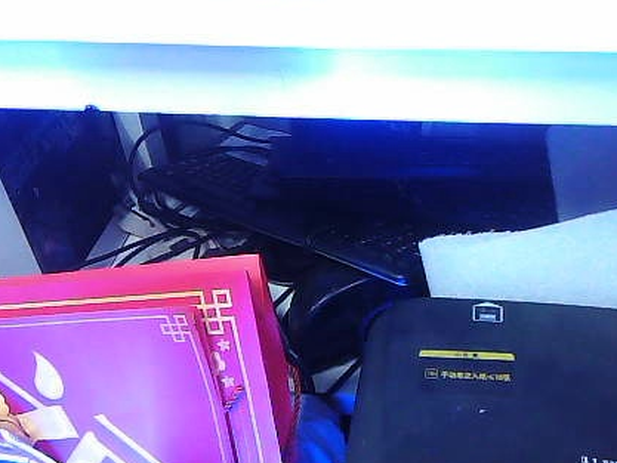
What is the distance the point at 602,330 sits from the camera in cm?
46.6

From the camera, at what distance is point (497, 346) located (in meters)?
0.465

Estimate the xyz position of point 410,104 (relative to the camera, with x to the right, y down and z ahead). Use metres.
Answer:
(0.070, -0.087, 0.455)

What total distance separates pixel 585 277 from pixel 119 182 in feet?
2.219

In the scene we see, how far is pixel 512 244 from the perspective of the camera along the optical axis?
0.520 meters

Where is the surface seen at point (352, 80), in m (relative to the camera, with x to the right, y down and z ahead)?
(0.030, -0.102, 0.451)

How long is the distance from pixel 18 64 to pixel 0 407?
0.276m

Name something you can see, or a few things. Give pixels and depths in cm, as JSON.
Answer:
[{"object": "magenta box", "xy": [101, 386], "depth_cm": 54.2}, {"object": "black shredder", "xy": [588, 447], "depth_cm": 39.7}]

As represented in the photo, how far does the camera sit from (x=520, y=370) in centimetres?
44.5

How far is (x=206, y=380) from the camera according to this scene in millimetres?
523

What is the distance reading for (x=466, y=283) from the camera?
21.52 inches

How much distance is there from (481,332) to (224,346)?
19.2 cm

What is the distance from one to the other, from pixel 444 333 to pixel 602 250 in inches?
5.52

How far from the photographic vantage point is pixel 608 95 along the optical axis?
0.424 meters

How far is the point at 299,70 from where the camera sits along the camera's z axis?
452 mm

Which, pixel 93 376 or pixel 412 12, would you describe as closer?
pixel 412 12

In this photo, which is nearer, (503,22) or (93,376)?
(503,22)
